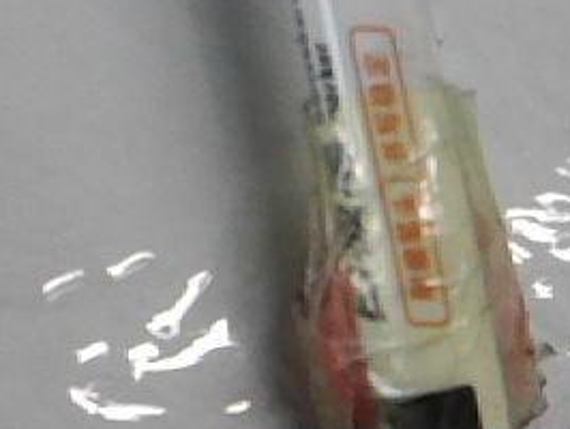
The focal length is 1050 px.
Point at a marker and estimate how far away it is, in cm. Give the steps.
Pixel: (427, 382)
Edges: (306, 297), (511, 268)
Apparent size = sqrt((511 - 306)^2 + (297 - 268)^2) = 207 px
Actual size ≈ 2.3 cm
Depth = focal length * actual size / apparent size = 1050 * 2.3 / 207 = 11.7 cm
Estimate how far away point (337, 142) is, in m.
0.11
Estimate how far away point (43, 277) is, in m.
0.12
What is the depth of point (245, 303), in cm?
13.2
